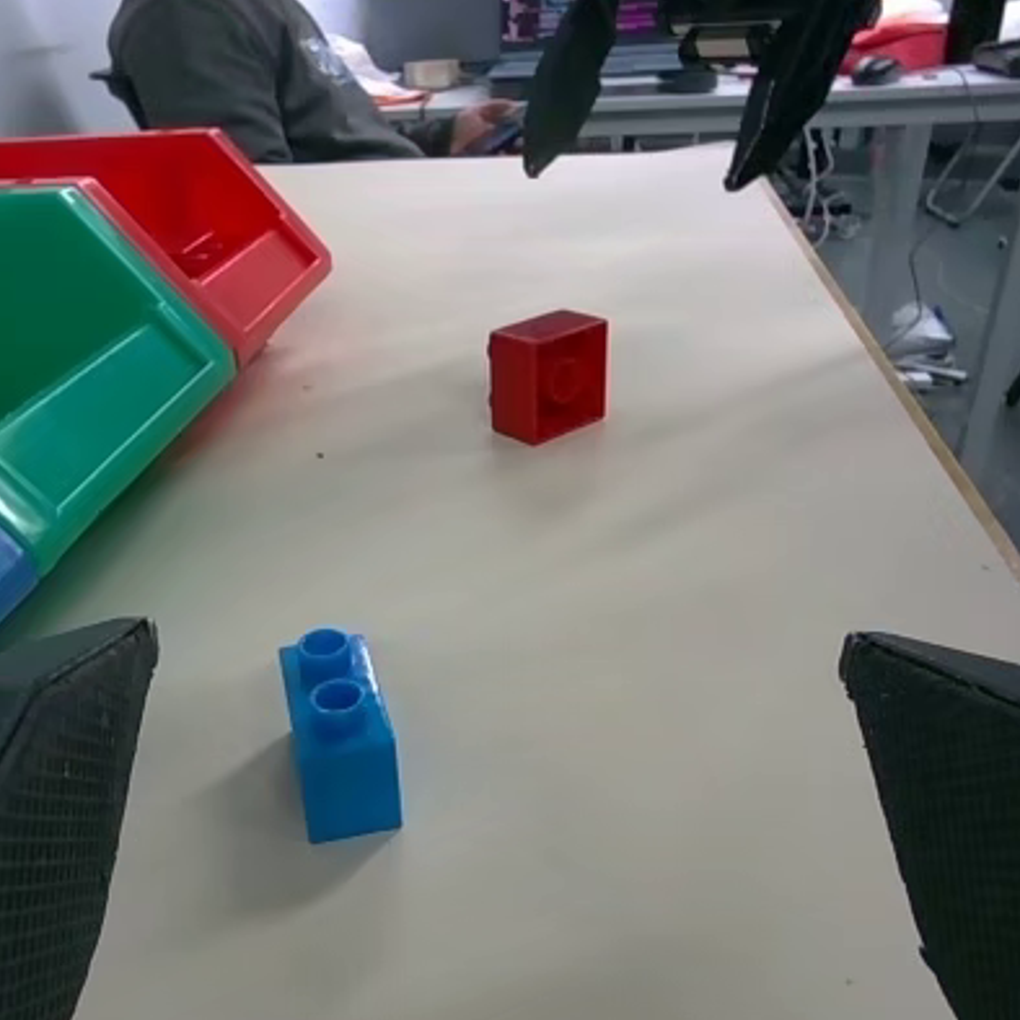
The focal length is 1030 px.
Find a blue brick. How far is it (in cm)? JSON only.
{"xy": [340, 731], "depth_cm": 16.7}
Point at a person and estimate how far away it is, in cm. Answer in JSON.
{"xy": [213, 63], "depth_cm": 103.5}
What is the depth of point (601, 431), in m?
0.316
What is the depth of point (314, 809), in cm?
17.2
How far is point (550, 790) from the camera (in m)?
0.183
